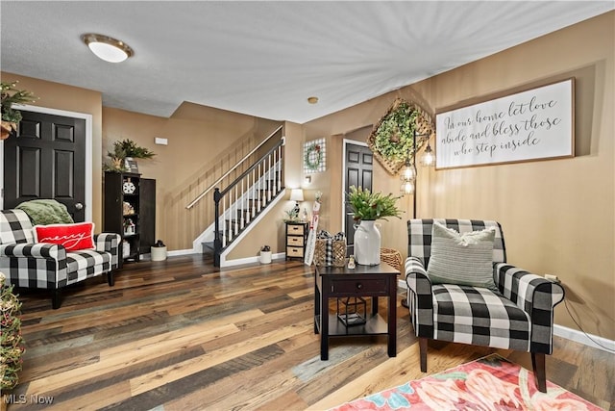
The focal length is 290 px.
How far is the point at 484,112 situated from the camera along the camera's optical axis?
9.15 ft

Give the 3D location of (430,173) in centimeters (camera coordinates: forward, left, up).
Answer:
(329, -142, 37)

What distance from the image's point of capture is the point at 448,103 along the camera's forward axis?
312 cm

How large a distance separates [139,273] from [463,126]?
4.42 metres

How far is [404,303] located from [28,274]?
3710 millimetres

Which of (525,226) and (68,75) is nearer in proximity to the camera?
(525,226)

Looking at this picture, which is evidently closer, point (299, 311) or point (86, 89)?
point (299, 311)

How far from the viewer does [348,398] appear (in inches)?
61.9

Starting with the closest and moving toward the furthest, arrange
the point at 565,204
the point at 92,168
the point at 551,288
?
the point at 551,288 < the point at 565,204 < the point at 92,168

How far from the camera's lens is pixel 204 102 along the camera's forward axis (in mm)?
4230

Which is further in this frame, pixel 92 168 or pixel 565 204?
pixel 92 168

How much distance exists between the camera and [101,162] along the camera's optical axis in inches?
163

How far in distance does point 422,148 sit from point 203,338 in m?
2.98

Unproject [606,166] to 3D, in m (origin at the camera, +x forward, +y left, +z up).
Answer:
(2.12, -2.22, 0.29)

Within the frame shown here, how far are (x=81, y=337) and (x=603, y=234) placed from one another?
4.03m

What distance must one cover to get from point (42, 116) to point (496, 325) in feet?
16.8

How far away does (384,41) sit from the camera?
100.0 inches

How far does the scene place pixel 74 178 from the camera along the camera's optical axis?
3.79 m

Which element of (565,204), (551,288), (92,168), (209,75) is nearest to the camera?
(551,288)

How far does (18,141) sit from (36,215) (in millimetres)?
983

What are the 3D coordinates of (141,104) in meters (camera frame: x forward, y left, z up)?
(4.38, 2.54, 1.55)

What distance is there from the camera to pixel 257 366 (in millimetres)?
1857

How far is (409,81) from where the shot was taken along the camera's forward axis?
3410 millimetres
